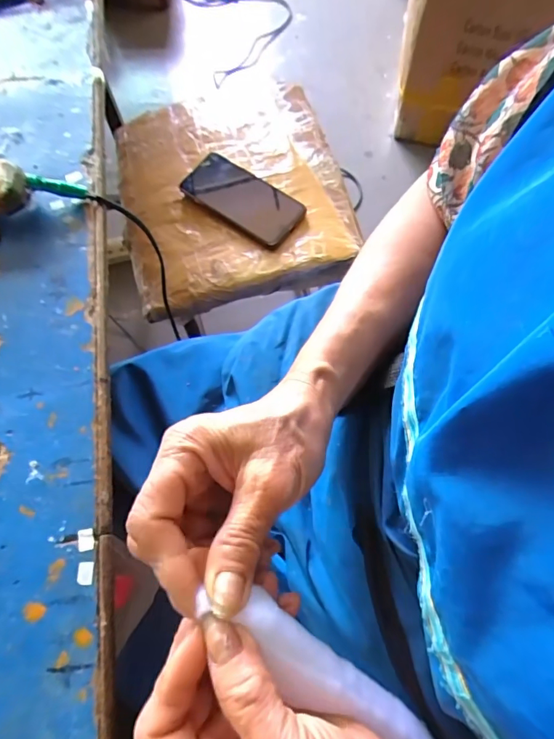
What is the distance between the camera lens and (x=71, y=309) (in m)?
0.329

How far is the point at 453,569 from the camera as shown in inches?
5.99

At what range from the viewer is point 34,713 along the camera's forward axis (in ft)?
0.772

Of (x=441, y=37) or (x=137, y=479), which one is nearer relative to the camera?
(x=137, y=479)

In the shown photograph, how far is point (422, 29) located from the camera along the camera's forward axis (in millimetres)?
989

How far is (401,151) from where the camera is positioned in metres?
1.293

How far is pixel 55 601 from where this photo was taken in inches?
10.04

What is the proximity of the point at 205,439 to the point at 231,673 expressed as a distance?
92mm

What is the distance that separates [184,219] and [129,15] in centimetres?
137.8

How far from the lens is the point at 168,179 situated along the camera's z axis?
67.1 centimetres

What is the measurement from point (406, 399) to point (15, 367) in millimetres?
260

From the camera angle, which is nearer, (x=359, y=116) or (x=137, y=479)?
(x=137, y=479)

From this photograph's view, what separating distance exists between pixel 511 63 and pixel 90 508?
0.355 metres

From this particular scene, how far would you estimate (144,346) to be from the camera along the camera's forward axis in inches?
42.88

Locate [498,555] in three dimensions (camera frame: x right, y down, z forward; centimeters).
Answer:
(7.6, 6.4, 14.3)

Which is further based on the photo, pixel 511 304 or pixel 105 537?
pixel 105 537

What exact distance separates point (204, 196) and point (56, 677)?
569 mm

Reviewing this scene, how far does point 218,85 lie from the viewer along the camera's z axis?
1454 mm

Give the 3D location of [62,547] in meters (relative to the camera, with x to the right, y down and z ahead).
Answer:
(-0.126, 0.106, 0.266)

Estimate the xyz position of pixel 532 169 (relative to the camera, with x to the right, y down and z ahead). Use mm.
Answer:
(101, -78, 171)

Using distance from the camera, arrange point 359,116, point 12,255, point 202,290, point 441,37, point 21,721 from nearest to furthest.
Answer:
1. point 21,721
2. point 12,255
3. point 202,290
4. point 441,37
5. point 359,116

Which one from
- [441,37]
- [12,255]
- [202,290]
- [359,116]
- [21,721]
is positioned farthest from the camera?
[359,116]

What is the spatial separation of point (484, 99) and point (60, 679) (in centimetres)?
40.3
